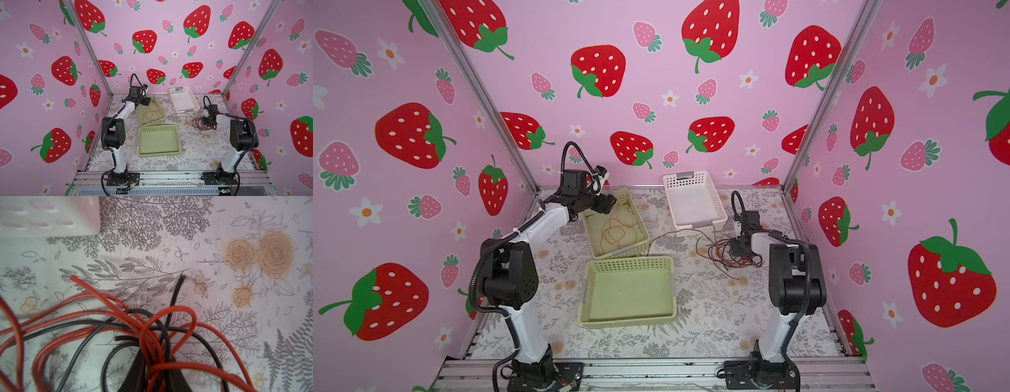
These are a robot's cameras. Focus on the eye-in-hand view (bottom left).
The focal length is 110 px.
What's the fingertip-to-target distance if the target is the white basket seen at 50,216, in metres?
0.114 metres
